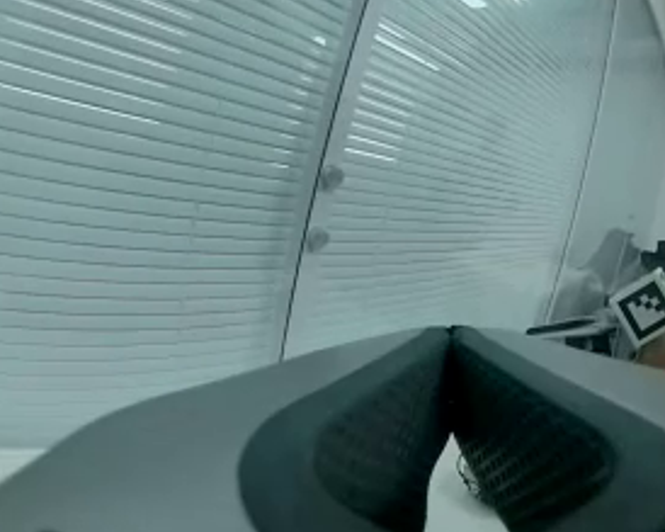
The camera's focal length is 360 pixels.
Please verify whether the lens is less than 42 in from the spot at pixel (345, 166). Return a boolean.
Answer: true
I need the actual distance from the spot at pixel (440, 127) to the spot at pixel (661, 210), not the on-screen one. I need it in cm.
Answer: 319.0 cm
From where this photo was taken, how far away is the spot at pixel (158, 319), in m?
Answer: 0.562 m
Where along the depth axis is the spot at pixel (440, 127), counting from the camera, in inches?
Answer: 27.6 in
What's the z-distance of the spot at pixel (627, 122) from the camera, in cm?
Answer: 137.5 cm
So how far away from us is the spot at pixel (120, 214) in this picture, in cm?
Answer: 47.8 cm
